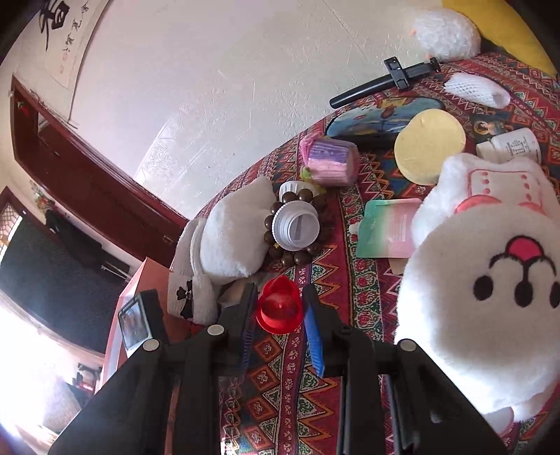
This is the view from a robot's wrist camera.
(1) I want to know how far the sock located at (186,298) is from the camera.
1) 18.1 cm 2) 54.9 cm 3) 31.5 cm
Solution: 3
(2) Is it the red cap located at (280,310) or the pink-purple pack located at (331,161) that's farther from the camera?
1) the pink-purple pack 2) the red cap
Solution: 1
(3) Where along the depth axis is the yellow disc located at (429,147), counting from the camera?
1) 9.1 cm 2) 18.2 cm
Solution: 2
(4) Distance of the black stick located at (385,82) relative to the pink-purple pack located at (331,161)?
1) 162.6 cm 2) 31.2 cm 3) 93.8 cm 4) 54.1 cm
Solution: 2
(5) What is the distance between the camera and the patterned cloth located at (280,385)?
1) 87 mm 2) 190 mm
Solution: 2
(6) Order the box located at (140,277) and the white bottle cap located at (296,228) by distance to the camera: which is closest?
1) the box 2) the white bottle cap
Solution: 2
